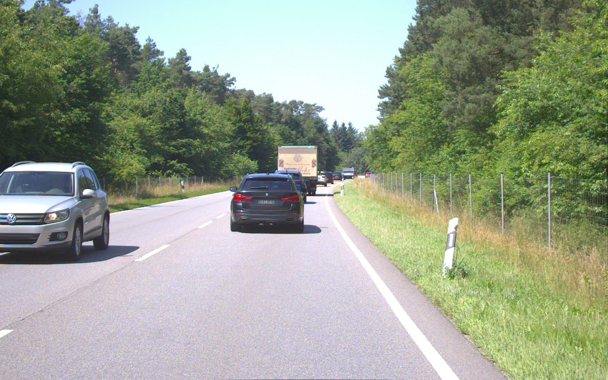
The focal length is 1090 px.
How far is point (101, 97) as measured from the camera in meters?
59.0

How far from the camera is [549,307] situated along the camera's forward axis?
1195cm

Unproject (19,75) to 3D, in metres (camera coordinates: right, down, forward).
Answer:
(-10.44, -4.06, 40.11)

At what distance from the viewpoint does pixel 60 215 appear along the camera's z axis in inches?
734

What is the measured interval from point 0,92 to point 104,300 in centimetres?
3018

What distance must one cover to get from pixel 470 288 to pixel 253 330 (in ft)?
11.8

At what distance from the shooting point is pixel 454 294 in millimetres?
12407

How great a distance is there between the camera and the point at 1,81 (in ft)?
133

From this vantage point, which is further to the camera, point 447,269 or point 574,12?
point 574,12

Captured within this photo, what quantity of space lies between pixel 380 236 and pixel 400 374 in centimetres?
1623

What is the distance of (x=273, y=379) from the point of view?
7.94m

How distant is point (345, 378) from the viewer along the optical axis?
26.4ft

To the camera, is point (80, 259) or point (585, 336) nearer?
point (585, 336)

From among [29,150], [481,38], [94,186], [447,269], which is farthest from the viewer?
[481,38]

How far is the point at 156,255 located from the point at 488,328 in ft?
33.8

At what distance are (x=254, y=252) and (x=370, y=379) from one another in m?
12.4

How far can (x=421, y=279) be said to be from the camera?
15179mm

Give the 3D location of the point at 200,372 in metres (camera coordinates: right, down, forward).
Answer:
(-0.77, 1.41, 8.24)

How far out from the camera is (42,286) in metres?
14.0

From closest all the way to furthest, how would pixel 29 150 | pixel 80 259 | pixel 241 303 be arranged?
pixel 241 303, pixel 80 259, pixel 29 150

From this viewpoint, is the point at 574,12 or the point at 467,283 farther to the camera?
the point at 574,12

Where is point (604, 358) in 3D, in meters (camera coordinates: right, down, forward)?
(2.29, 1.30, 8.20)

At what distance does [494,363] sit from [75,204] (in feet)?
38.2
